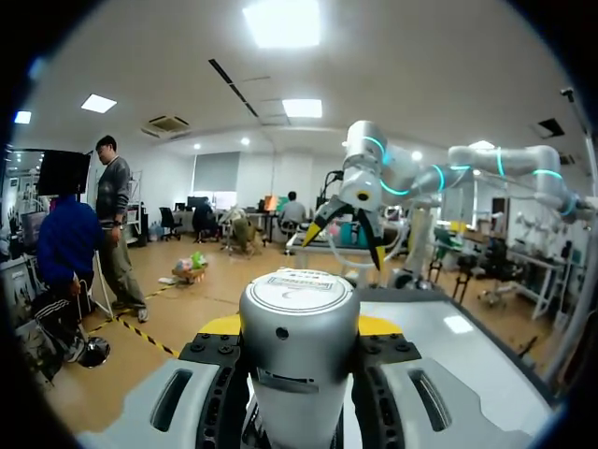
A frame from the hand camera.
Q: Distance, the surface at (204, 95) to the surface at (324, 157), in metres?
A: approx. 3.28 m
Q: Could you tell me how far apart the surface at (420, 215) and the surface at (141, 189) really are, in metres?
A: approx. 5.55 m
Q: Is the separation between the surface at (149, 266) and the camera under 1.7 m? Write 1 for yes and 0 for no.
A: 0
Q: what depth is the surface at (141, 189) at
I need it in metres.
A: approx. 3.53 m
